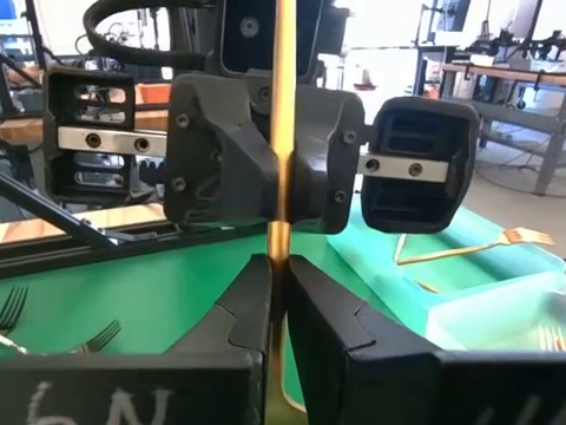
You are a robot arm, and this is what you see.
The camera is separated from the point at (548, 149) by 3.00 m.
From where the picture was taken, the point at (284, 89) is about 0.10 m away.
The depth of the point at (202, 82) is 0.13 m.
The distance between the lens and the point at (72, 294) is 0.47 m.
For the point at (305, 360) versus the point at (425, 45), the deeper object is the point at (425, 45).
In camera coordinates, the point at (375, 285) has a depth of 0.49 m.
